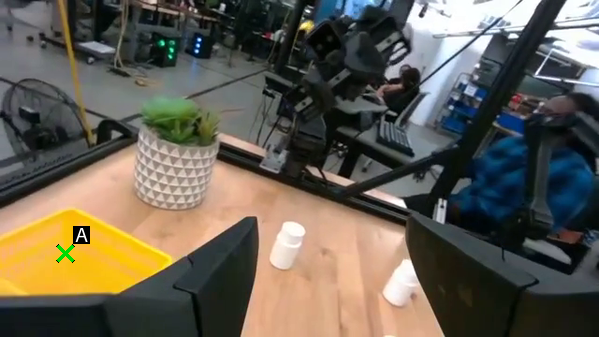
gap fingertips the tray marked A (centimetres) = 41.3
